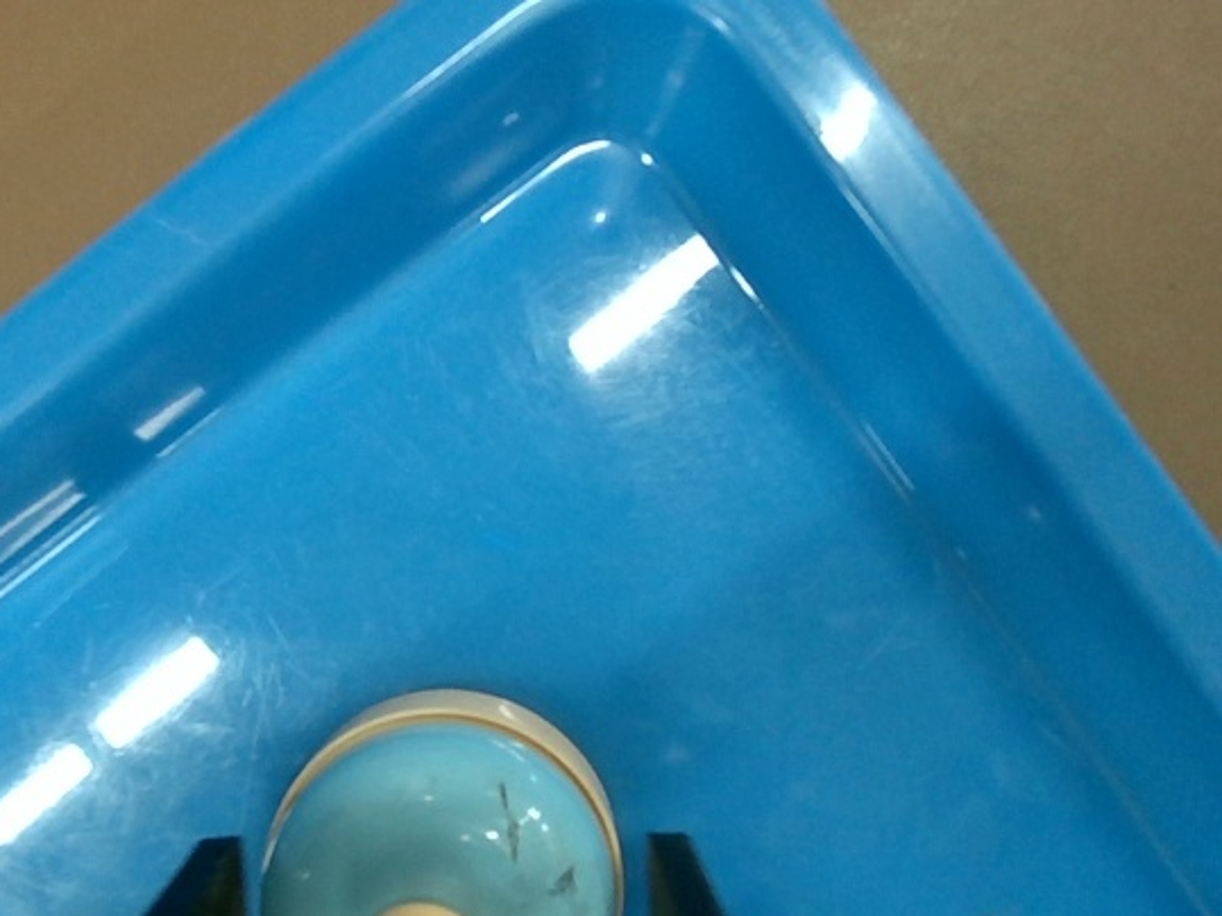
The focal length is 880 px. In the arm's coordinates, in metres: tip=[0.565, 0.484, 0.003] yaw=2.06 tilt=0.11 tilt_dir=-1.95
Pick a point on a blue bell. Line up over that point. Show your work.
Blue bell: pixel (443, 887)
Spot straight below the gripper: (443, 867)
Gap right in the image ~ 0.005 m
Gap up in the image ~ 0.011 m (measured in the arm's xy plane; from this camera angle, the point appears below the landing spot)
Image right, in the arm's axes = (cos(yaw), sin(yaw)) = (cos(2.06), sin(2.06)) = (-0.470, 0.883)
Image up, in the arm's axes = (-sin(yaw), cos(yaw)) = (-0.883, -0.470)
Move = gap right * image right + gap up * image up = 0.005 * (-0.470, 0.883) + 0.011 * (-0.883, -0.470) = (-0.012, -0.001) m
New position = tip + move = (0.565, 0.484) + (-0.012, -0.001) = (0.553, 0.483) m
Distance to move = sqrt((-0.012)**2 + (-0.001)**2) = 0.012 m
Lined up before the move (within 0.02 m)? 0.012 < 0.02, so yes
